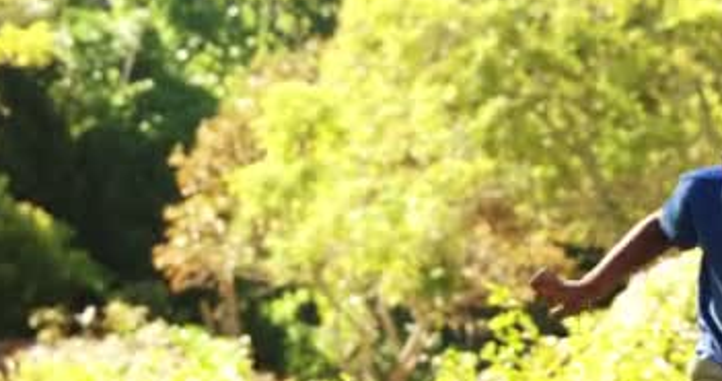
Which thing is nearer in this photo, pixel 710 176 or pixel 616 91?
pixel 710 176

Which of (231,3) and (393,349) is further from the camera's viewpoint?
(231,3)

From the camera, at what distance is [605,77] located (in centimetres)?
1973

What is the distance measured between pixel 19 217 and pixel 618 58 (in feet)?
27.9

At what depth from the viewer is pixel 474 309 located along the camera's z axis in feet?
78.7

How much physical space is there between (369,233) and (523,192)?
6.43 ft

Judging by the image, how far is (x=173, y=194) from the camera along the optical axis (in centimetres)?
2658

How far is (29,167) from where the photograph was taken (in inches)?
1030

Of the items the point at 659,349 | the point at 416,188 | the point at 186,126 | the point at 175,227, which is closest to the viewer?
the point at 659,349

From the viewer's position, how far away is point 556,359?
8.50 m

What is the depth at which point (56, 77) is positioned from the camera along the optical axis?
93.1 feet

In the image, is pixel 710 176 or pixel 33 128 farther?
pixel 33 128

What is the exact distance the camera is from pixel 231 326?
2409 cm

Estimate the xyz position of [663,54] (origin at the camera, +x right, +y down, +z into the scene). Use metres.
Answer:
(3.30, -1.48, 19.79)

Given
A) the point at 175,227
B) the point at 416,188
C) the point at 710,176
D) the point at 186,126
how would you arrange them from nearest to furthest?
the point at 710,176
the point at 416,188
the point at 175,227
the point at 186,126

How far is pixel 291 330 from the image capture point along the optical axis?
2500cm

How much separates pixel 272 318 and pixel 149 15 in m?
10.8

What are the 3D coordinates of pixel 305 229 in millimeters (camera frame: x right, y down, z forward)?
(-611, 431, 20057)

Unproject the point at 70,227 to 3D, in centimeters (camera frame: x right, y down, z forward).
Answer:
(-414, 53, 2609)

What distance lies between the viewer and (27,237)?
23.9 m

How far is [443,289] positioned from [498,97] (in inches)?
84.7

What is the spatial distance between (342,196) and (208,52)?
52.1ft

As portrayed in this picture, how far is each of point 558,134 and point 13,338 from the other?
806 centimetres
